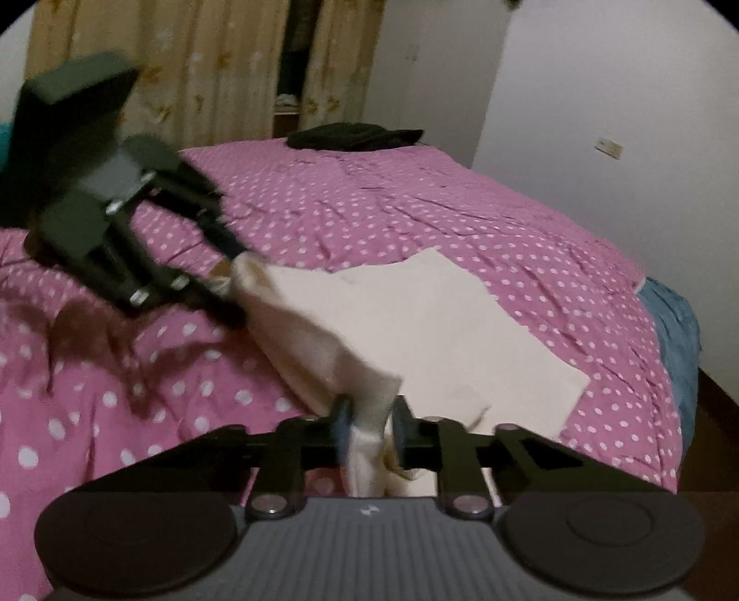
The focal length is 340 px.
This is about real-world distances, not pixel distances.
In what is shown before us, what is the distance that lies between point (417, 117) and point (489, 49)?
70.7cm

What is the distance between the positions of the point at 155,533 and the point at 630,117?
2.321 metres

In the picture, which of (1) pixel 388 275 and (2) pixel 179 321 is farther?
(1) pixel 388 275

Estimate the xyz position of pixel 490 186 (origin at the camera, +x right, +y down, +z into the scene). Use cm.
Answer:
(43.3, -47.1, 110.6)

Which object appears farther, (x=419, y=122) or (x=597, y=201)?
(x=419, y=122)

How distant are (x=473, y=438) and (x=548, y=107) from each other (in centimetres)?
234.2

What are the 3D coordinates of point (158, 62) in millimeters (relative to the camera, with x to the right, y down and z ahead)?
(-1129, -1375, 1180)

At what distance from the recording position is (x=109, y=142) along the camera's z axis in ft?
0.513

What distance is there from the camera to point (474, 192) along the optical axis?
973mm

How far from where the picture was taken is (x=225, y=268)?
0.818 ft

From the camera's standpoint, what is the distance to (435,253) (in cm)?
44.7

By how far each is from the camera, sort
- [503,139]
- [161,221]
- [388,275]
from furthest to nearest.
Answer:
[503,139], [161,221], [388,275]

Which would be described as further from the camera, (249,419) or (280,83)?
(280,83)

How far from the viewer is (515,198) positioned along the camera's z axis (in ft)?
3.536

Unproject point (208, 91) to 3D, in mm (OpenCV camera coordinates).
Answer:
(-919, -1301, 1491)

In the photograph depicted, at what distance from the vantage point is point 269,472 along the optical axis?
0.217 ft

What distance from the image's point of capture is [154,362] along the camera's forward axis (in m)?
0.204

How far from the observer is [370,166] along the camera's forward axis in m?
0.822

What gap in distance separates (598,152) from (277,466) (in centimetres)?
226.8

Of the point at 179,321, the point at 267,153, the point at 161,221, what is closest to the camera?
the point at 179,321

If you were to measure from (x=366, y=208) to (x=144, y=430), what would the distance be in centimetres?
45.6

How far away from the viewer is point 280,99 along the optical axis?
2.097 meters

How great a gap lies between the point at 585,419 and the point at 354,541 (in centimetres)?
34.9
